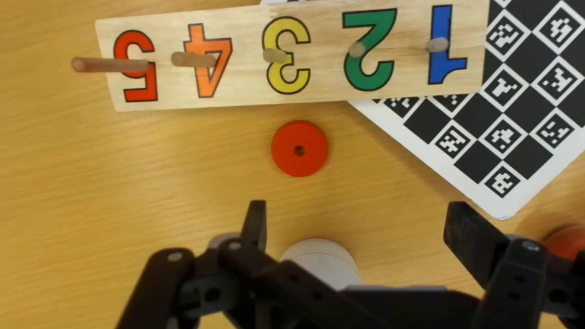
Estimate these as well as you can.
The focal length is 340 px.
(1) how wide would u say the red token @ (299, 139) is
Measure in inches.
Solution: About 1.5 inches, judging by the image.
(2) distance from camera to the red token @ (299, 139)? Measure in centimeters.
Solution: I'd say 21.1 centimeters.
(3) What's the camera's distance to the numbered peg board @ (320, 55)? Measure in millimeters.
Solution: Approximately 184 millimeters.
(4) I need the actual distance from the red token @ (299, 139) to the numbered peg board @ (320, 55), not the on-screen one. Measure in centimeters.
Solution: Close to 5.3 centimeters.
